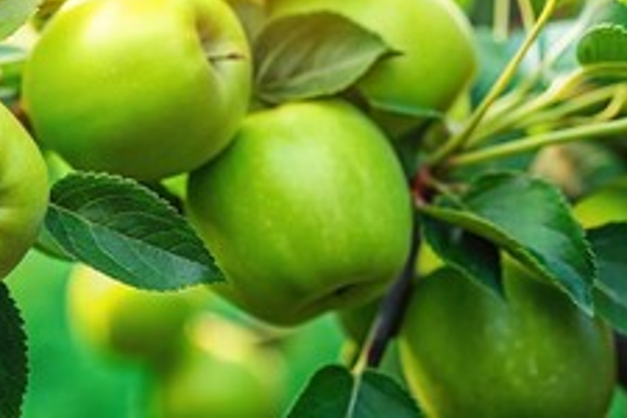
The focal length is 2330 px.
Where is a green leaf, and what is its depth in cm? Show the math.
Pixel: (525, 229)
Opposite edges: (469, 190), (594, 271)
Size in the image = sqrt((594 - 469)^2 + (271 - 190)^2) = 149 px
Actual size ≈ 5.1 cm
Depth = focal length * actual size / size in the image = 2330 * 5.1 / 149 = 79.8 cm
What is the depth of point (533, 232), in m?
0.794
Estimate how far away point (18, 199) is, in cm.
68.7
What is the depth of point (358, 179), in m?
0.798
